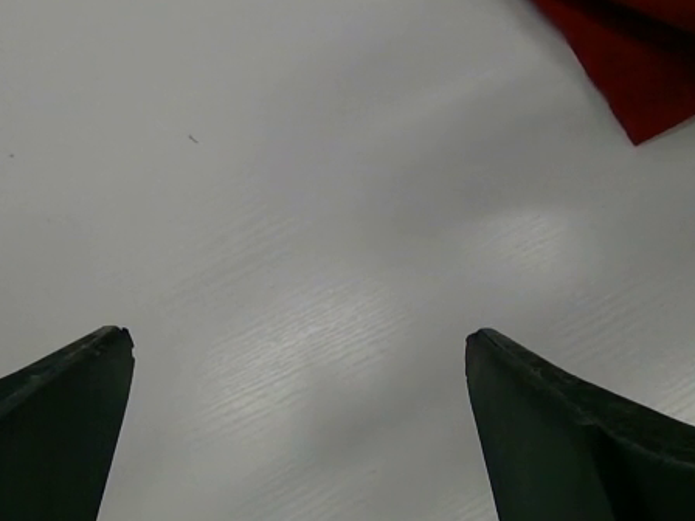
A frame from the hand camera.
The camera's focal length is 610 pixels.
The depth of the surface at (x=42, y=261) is 328 mm.
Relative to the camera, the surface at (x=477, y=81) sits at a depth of 325 mm.
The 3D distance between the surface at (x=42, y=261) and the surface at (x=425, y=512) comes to 243 mm.
